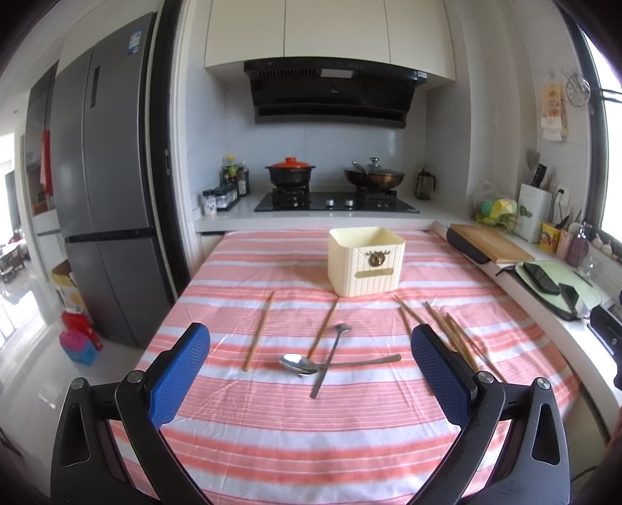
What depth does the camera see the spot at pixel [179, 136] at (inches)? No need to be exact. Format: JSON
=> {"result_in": 28}
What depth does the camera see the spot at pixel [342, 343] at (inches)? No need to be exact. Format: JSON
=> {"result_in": 16}
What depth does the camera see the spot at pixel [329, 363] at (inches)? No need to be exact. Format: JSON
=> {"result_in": 15}
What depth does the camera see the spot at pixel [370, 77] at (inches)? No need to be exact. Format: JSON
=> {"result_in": 37}
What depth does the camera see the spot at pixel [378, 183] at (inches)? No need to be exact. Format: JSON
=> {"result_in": 42}
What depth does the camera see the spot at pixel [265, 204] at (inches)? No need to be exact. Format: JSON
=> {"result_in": 45}
